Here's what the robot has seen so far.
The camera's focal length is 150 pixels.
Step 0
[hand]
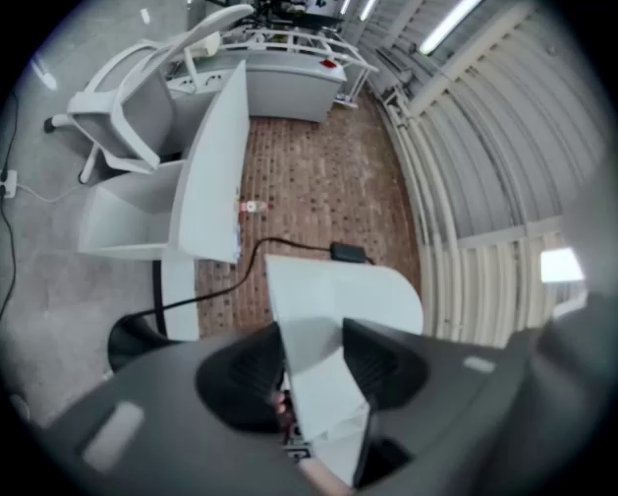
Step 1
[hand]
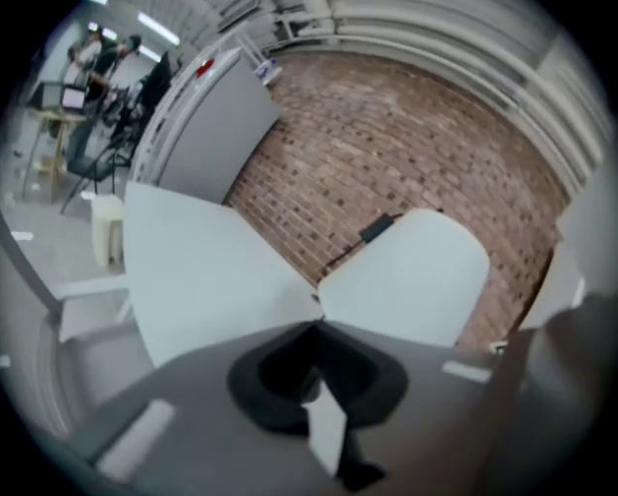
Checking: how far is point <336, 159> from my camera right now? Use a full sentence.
The z-distance from the camera to point <336, 159> is 0.76 meters.
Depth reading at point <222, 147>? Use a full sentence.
The depth of point <222, 147> is 0.73 meters.
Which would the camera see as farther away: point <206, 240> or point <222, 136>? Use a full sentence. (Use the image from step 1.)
Between point <222, 136> and point <206, 240>, the one that lies farther from the camera is point <222, 136>.
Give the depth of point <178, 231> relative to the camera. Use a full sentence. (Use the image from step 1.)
From where the picture was taken, point <178, 231> is about 0.37 meters away.
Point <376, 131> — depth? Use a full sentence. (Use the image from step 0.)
The distance between the camera and point <376, 131> comes out to 1.56 meters.
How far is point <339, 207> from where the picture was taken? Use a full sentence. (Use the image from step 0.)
Looking through the camera, point <339, 207> is about 1.26 meters away.
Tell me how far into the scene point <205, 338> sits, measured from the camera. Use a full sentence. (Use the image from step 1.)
From where the picture was taken, point <205, 338> is about 0.21 meters away.
